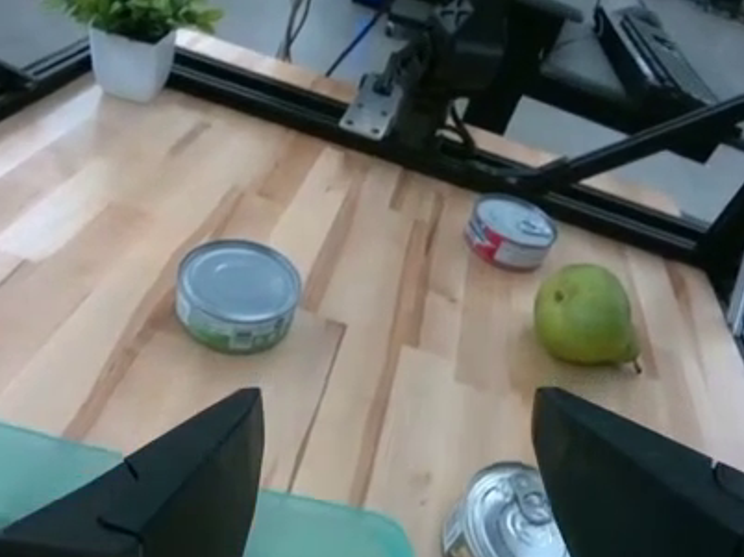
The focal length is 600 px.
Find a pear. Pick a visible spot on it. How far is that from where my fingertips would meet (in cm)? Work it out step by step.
Where the fingertips would meet: at (405, 410), depth: about 11.0 cm
Pear: at (583, 315), depth: about 45.6 cm
Ahead = object depth - fingertip depth = 45.6 - 11.0 = 34.6 cm
Right of the fingertips: about 16.8 cm
Down from the fingertips: about -1.1 cm
Total distance = sqrt(ahead^2 + right^2 + down^2) = sqrt(34.6^2 + 16.8^2 + (-1.1)^2) = 38.5 cm
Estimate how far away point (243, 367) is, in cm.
40.2
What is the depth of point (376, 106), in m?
0.716
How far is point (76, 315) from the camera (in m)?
0.398
